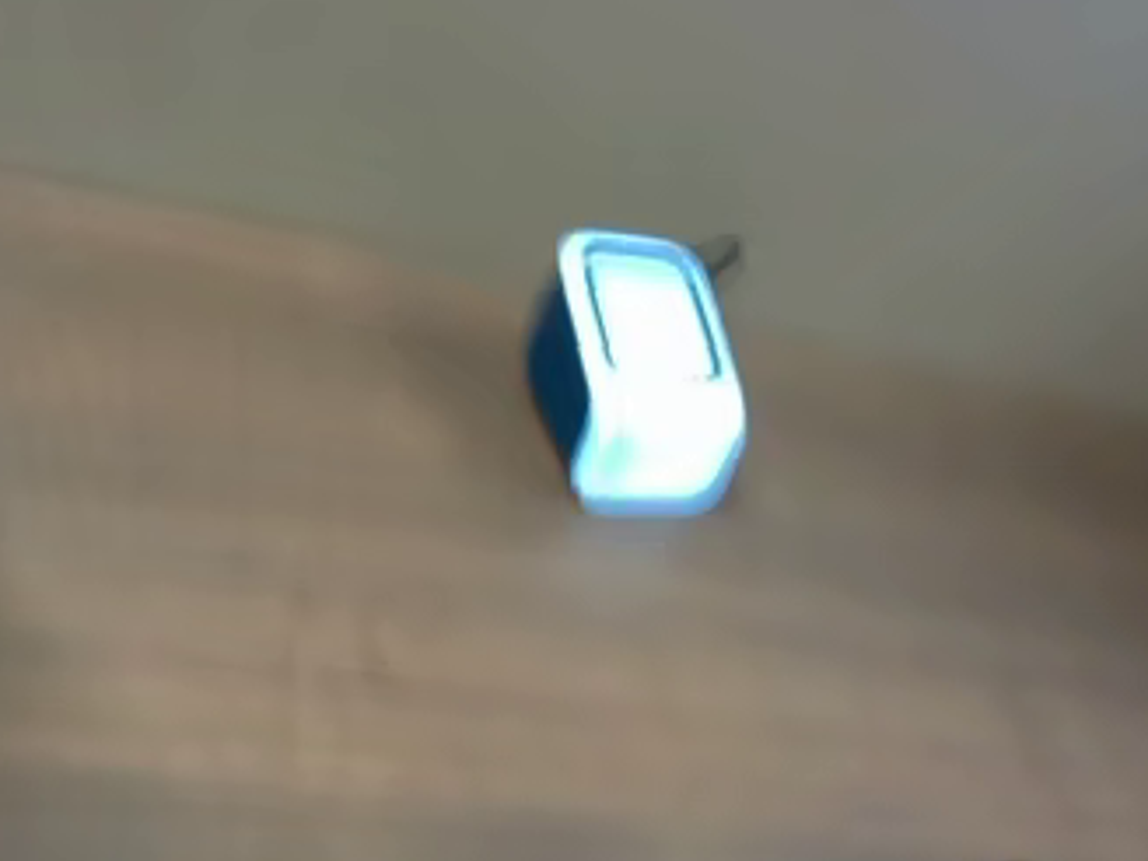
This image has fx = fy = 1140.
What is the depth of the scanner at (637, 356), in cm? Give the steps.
True size ≈ 14.7 cm
Endpoints: (637, 236), (637, 512)
Size in pixels = 512 − 236 = 276 px
Depth = focal length × true size ÷ size in pixels = 1140 × 14.7 ÷ 276 = 60.7 cm
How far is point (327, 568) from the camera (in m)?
0.509
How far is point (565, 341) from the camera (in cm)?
58.2
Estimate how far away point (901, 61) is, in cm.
63.5
